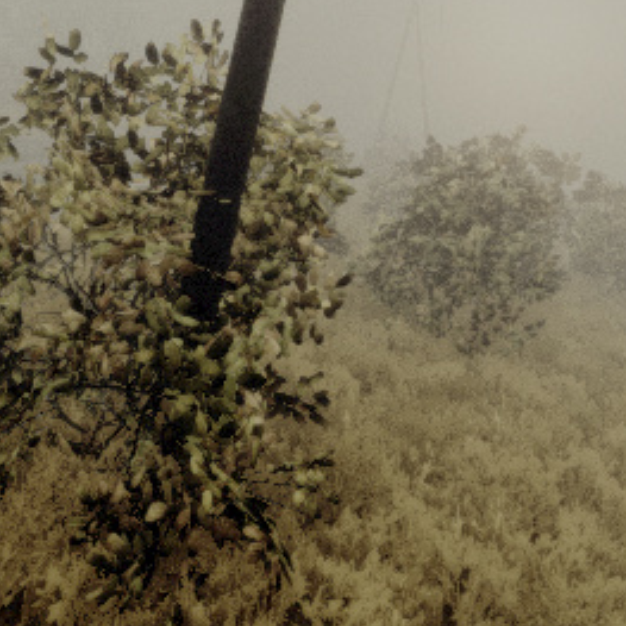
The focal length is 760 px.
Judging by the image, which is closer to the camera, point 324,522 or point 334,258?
point 324,522

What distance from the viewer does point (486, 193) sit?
41.4 ft

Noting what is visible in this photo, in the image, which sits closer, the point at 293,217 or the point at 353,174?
the point at 353,174

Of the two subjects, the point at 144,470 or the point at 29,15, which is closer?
the point at 144,470

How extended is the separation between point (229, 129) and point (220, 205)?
1.58ft

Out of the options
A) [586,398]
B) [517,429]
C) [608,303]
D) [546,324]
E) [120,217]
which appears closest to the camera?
[120,217]

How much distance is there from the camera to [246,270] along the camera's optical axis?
547 cm

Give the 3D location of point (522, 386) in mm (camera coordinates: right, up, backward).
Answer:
(2658, -825, -10327)

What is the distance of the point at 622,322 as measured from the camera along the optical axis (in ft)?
54.0

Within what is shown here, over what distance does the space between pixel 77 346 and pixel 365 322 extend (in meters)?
8.25

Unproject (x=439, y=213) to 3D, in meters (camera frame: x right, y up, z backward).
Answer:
(1.99, 1.65, -12.14)

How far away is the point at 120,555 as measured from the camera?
4.44m

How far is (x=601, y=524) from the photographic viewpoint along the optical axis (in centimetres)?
748

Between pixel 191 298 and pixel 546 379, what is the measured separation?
23.3 feet

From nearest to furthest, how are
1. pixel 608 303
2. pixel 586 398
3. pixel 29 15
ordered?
pixel 586 398 < pixel 608 303 < pixel 29 15

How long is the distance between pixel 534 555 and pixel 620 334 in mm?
8473

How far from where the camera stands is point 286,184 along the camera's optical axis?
17.4 ft

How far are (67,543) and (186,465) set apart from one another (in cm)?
119

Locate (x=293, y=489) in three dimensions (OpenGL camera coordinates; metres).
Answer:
(-0.17, -1.39, -6.91)

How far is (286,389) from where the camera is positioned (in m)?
9.19

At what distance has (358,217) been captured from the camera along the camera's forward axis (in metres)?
22.2

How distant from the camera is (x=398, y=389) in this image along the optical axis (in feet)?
31.8

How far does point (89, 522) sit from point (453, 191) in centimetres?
816
